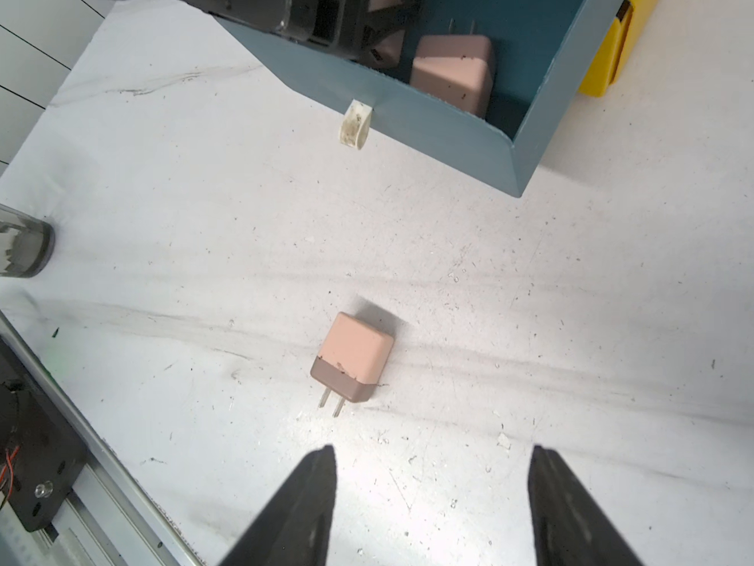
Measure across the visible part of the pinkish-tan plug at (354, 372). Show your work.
True size ≈ 4.5 cm
Edge pixels: (317, 354), (377, 383)
Size in the image = √((377 - 317)² + (383 - 354)²) = 67 px
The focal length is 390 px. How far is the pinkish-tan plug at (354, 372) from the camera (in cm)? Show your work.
Distance from the camera = focal length · true size / size in the image = 390 · 4.5 / 67 = 26.2 cm
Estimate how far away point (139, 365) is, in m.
0.34
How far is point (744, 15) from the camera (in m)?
0.27
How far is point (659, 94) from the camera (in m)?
0.27
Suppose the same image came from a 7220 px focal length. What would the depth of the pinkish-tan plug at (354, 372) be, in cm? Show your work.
Distance from the camera = focal length · true size / size in the image = 7220 · 4.5 / 67 = 484.9 cm
